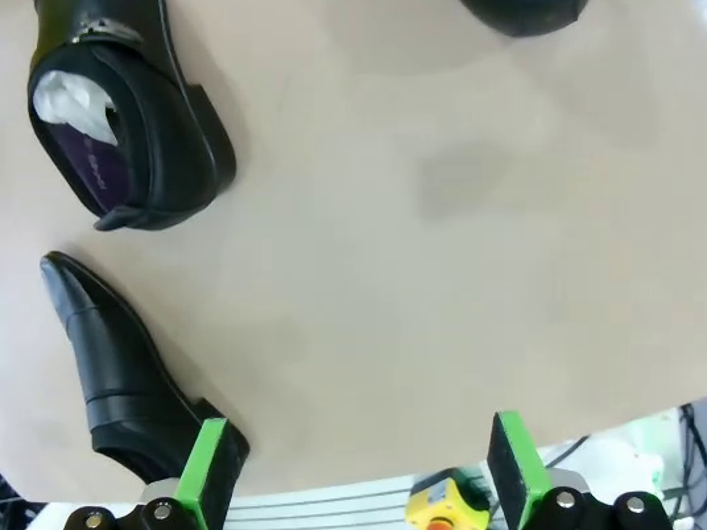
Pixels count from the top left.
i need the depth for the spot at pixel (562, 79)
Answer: Approximately 0.235 metres.
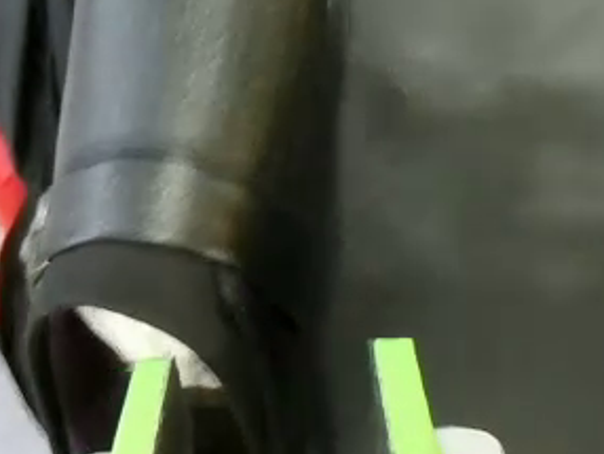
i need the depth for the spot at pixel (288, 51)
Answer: Approximately 0.194 metres.
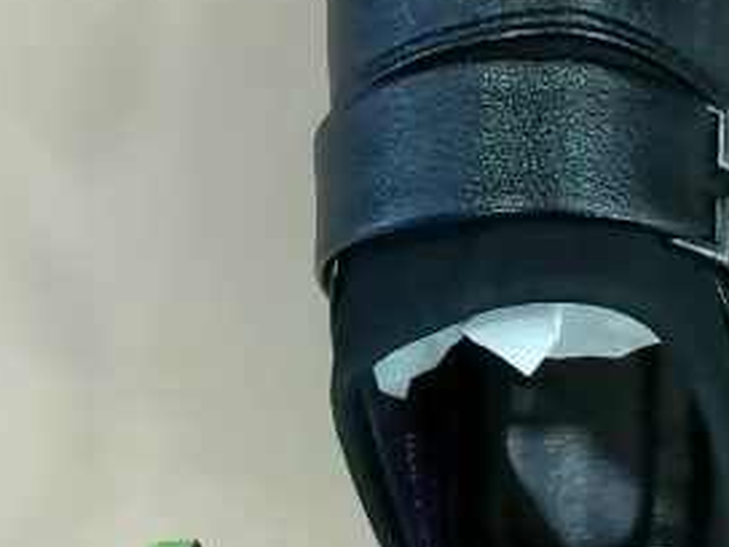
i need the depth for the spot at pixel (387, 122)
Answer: Approximately 0.135 metres.
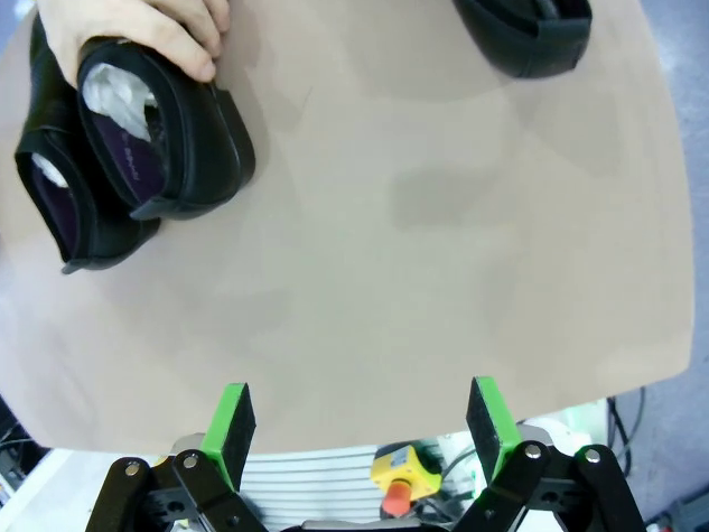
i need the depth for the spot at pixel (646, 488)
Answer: Approximately 1.340 metres.
